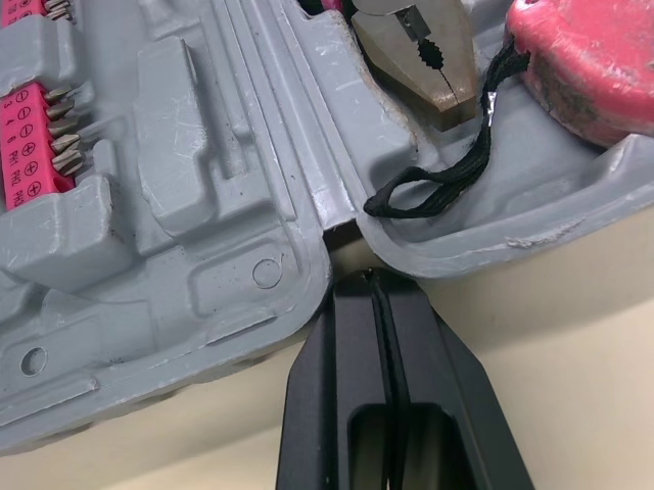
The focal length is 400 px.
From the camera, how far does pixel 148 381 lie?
8.6 cm

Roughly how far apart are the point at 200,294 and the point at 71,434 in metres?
0.050

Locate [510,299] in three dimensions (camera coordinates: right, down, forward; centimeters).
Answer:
(4.0, 1.2, 8.9)

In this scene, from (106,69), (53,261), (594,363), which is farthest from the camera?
(106,69)

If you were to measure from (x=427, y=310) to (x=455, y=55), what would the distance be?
2.50 inches

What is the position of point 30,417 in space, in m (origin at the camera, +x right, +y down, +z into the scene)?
(-0.069, 0.039, 0.092)

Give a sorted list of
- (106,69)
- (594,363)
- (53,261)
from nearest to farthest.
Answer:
(594,363), (53,261), (106,69)

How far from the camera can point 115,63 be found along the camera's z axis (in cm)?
13.6

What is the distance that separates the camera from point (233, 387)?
3.82 inches

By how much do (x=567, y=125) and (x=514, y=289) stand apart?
0.041m

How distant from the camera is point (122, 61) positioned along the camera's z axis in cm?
13.6

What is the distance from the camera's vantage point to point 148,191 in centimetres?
10.6

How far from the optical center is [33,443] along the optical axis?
9.1cm

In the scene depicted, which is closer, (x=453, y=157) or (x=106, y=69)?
(x=453, y=157)

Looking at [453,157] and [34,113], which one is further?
[34,113]

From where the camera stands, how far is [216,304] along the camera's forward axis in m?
0.103

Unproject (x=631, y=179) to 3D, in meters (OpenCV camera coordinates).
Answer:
(0.058, -0.013, 0.077)

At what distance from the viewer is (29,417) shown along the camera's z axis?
92mm

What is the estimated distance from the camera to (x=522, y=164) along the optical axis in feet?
0.312

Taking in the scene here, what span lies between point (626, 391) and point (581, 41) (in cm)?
7.5

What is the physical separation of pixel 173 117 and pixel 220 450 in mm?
88

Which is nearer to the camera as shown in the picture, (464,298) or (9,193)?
(464,298)

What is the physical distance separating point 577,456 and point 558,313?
2.8cm
